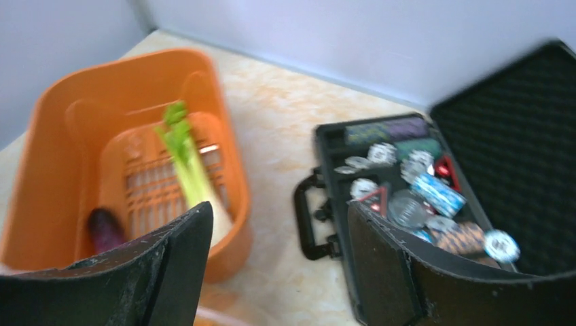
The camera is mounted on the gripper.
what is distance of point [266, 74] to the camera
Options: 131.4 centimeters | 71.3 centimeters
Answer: 71.3 centimeters
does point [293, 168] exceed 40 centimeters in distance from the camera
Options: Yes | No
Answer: Yes
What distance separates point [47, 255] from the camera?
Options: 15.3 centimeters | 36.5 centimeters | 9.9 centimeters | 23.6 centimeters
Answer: 36.5 centimeters
